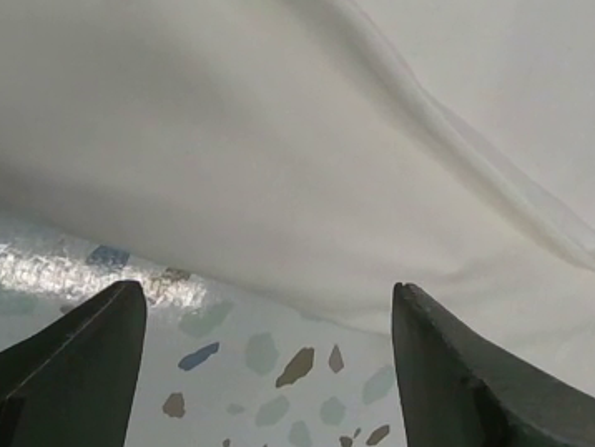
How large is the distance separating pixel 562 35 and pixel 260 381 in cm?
20.6

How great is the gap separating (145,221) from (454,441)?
0.463ft

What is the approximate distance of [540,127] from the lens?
0.998 feet

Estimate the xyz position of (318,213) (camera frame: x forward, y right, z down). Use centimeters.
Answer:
(24.7, 0.8, -0.4)

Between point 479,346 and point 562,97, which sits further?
point 562,97

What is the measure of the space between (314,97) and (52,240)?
0.331 ft

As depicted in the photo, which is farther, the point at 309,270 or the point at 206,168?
the point at 309,270

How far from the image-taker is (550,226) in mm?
326

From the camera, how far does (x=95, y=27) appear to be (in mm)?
184

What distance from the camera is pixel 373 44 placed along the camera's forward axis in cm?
23.7

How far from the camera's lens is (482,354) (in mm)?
99

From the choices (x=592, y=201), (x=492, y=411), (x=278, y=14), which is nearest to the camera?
(x=492, y=411)

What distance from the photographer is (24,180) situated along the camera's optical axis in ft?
0.610

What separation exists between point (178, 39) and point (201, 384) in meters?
0.124

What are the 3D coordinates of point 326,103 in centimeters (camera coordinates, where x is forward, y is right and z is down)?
(23.4, 1.1, -4.4)

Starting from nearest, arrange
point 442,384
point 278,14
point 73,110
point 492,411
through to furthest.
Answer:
point 492,411 < point 442,384 < point 73,110 < point 278,14

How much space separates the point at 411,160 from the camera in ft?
0.870

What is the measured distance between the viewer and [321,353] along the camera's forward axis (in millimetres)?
270

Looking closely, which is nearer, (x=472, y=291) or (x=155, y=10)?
(x=155, y=10)

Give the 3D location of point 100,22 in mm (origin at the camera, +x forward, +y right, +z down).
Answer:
(184, -57, -58)

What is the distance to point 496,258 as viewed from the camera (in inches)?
12.37

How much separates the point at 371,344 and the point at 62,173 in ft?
0.502

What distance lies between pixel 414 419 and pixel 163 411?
13.6 centimetres
